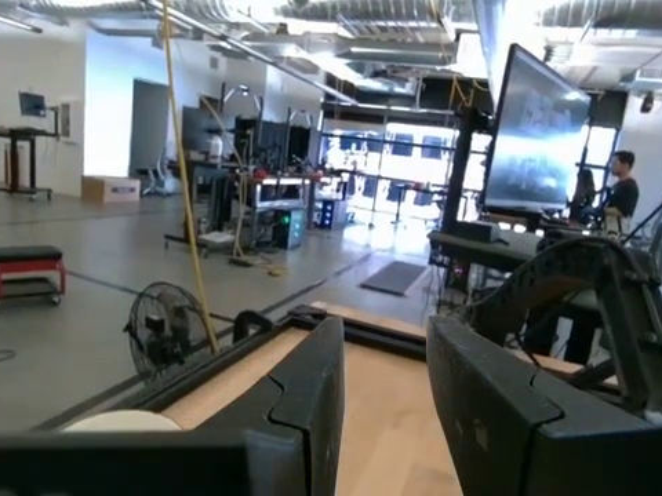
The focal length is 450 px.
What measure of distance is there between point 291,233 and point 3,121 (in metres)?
4.08

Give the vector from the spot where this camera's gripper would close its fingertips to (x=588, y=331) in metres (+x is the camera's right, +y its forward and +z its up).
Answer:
(0.646, 1.008, -0.193)

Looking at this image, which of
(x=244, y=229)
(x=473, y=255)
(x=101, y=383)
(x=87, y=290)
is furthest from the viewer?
(x=244, y=229)

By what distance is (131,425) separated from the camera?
1.076 feet

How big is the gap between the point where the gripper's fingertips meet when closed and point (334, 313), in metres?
0.83

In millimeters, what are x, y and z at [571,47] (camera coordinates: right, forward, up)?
(2604, 4744, 2170)

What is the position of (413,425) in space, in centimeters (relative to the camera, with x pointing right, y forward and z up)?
(11.0, 58.8, -23.6)

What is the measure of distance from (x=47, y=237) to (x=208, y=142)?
6.104 feet

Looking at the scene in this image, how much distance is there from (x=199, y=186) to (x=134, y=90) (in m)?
2.03

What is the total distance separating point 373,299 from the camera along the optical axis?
12.709 ft

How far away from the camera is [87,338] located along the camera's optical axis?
257.6cm

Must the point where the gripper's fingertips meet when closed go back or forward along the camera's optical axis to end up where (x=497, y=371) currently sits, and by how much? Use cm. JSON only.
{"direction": "back", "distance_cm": 3.5}

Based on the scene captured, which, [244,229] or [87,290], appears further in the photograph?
[244,229]

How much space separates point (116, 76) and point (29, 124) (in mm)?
1276

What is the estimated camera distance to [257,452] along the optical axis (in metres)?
0.04

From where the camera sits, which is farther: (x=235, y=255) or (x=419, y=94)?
(x=419, y=94)

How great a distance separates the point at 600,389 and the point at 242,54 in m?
5.91

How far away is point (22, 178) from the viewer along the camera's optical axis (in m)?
5.95

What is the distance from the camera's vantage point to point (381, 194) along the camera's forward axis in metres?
5.51

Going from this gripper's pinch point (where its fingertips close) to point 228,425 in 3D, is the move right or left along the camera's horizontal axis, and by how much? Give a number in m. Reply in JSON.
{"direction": "left", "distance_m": 0.026}

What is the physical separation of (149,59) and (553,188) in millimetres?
6312

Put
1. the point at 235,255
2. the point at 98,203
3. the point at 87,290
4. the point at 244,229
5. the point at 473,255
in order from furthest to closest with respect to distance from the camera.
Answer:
the point at 98,203
the point at 244,229
the point at 235,255
the point at 87,290
the point at 473,255

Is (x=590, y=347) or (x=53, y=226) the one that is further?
(x=53, y=226)

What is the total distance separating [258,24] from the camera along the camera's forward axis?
524.3 centimetres

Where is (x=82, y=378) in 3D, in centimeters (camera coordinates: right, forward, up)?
(-119.7, 215.5, -62.8)

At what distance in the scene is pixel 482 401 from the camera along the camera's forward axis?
0.240 feet

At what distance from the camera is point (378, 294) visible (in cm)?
406.3
